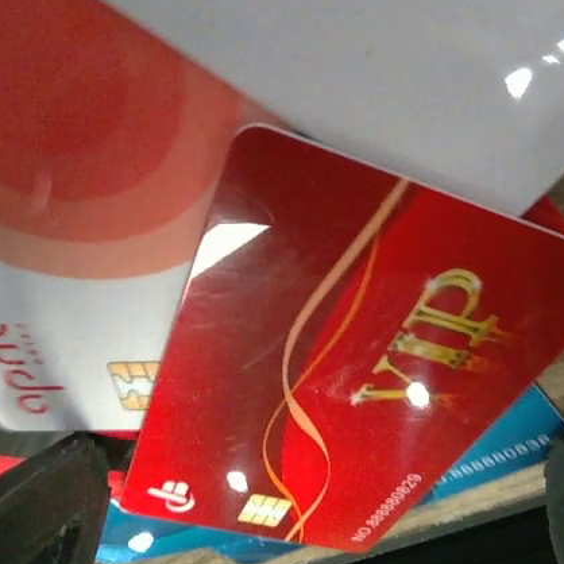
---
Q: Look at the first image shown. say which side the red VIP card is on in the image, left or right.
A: right
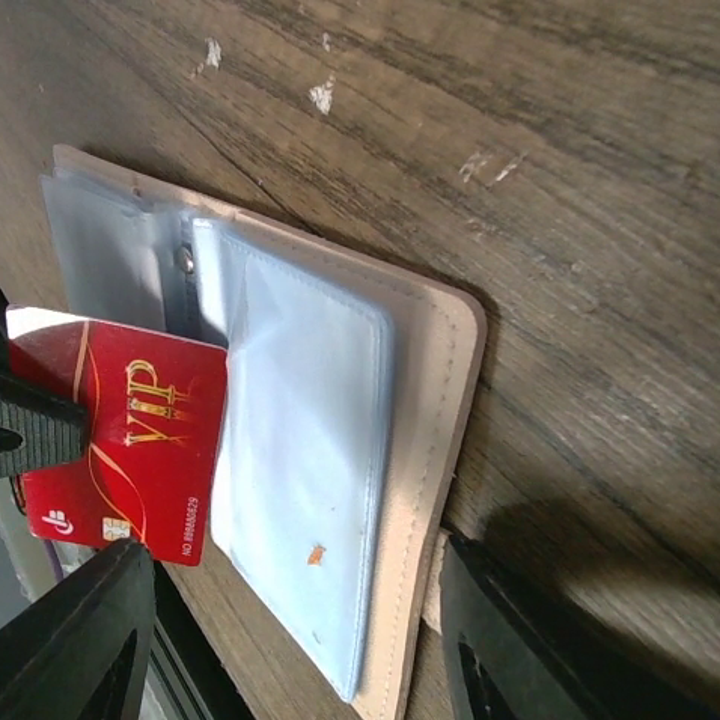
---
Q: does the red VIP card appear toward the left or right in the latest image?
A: left
